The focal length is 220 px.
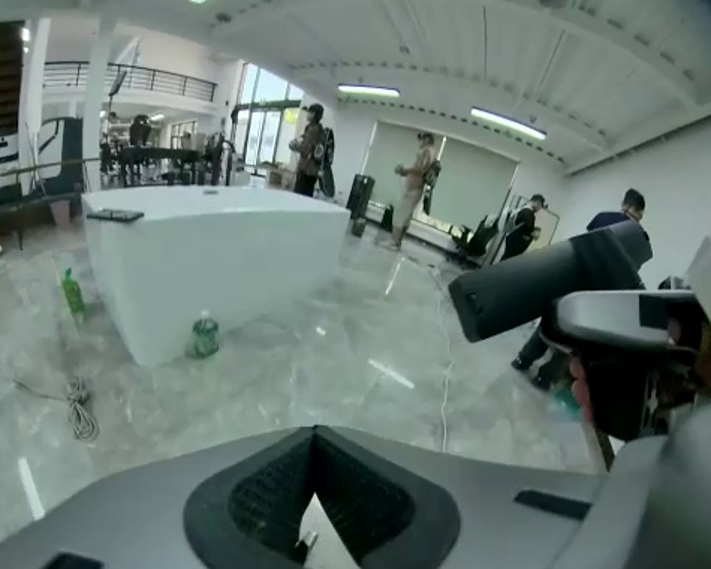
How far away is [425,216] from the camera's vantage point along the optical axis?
563.4 cm

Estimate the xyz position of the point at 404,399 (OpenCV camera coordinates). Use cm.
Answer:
(24.3, 52.0, 96.9)

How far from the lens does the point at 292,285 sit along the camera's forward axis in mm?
1315

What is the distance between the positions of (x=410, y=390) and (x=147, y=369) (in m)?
1.18

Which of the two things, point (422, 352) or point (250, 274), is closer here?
point (250, 274)

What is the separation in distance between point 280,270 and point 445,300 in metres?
1.82

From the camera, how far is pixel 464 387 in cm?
119.3

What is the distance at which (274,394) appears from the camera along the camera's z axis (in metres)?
0.76

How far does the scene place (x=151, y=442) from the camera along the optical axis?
40.9cm

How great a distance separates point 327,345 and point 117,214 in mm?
1019

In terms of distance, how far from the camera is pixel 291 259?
1.20 metres

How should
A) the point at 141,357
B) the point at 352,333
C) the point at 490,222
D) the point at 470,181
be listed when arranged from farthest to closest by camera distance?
the point at 470,181 → the point at 490,222 → the point at 352,333 → the point at 141,357

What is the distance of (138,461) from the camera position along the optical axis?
34.0 centimetres

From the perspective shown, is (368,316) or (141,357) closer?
(141,357)

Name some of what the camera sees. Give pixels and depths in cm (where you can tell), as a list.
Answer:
- white block [219, 259]: 75.9 cm
- nozzle [554, 282]

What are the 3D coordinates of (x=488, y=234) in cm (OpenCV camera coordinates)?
(263.8, -102.3, 431.9)

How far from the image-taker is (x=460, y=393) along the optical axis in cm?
113.3

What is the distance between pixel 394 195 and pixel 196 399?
5.95m
